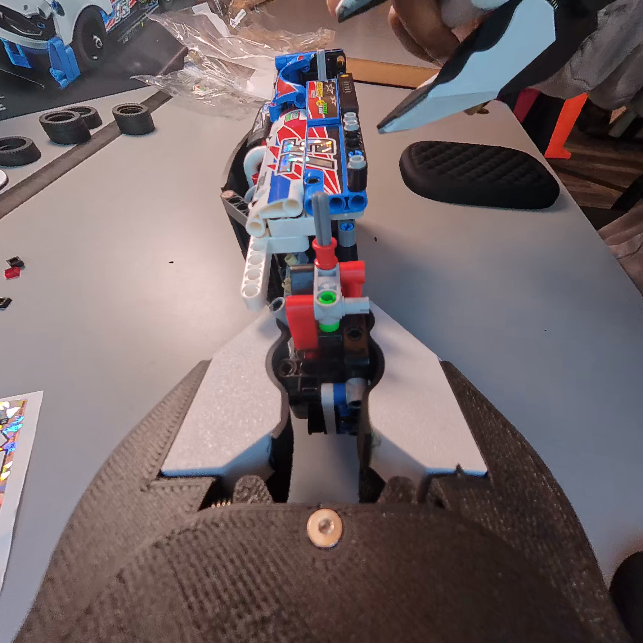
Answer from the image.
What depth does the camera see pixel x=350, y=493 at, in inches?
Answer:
About 5.9in.
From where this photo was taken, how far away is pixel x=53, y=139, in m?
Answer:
About 0.361m.
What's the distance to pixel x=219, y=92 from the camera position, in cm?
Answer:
About 46.8cm.
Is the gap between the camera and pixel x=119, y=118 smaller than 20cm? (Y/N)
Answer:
N.
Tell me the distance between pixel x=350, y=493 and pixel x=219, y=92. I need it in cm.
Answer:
About 57.4cm.
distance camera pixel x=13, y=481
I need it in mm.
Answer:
About 144mm.
